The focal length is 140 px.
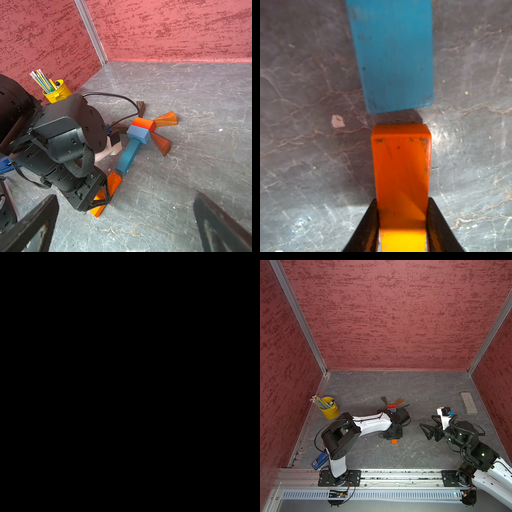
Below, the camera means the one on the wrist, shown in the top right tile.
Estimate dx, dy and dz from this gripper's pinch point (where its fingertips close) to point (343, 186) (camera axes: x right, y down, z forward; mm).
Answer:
(-39, -13, 1)

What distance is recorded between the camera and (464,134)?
8.2cm

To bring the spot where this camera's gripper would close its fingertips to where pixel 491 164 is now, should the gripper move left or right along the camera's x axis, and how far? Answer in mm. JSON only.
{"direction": "right", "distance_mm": 62}

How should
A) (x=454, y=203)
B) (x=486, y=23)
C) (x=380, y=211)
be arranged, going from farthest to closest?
1. (x=454, y=203)
2. (x=380, y=211)
3. (x=486, y=23)

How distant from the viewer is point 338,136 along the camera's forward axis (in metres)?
0.083

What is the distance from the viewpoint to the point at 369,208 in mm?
84

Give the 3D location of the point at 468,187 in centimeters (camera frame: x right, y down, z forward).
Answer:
(6.2, 4.3, 9.8)

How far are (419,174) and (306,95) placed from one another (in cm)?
6.7

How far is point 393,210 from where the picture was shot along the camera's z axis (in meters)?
0.080

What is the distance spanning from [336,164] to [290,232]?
66mm

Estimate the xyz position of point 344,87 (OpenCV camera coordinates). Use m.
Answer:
(-0.020, -0.018, 0.073)

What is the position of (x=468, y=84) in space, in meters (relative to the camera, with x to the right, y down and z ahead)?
(0.045, -0.021, 0.071)

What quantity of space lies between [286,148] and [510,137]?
0.135 metres

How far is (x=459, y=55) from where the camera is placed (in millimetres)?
66

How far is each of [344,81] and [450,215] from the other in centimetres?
11.8

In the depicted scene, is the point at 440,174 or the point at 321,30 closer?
the point at 321,30

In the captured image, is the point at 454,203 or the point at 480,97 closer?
the point at 480,97

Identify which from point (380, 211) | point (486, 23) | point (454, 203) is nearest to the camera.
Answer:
point (486, 23)

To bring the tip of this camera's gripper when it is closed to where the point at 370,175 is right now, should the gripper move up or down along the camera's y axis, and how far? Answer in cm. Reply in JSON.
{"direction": "up", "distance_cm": 2.0}

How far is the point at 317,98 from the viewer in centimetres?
7.5

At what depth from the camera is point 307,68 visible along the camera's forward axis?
7.0 centimetres

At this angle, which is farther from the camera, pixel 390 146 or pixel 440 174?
pixel 440 174

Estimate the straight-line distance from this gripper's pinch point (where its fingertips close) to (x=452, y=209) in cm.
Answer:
4.3

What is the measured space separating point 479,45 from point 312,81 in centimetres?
8.2

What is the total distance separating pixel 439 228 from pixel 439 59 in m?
0.077

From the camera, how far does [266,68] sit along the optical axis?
70mm

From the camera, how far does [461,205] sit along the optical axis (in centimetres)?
10.4
